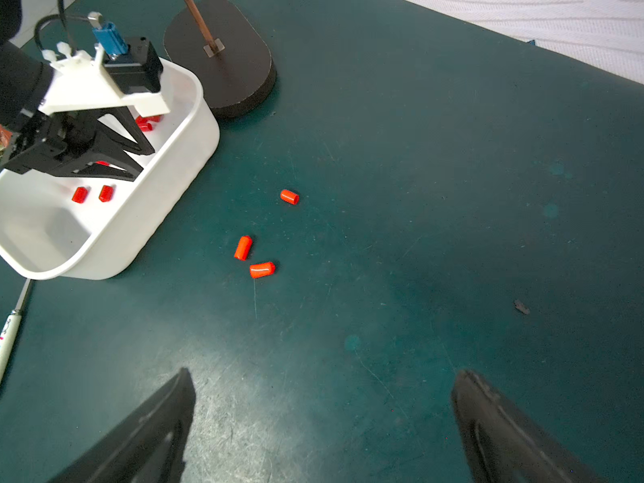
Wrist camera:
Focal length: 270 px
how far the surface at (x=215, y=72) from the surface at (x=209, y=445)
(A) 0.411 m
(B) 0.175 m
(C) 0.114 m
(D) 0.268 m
A
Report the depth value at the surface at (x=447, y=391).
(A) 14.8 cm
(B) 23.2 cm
B
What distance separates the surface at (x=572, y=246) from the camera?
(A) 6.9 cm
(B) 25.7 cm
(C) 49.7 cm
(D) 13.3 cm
B
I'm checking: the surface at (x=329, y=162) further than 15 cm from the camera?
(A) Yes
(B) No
A
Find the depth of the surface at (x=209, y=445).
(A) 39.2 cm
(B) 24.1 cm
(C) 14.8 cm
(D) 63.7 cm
B
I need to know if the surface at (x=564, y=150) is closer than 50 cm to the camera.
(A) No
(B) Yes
B
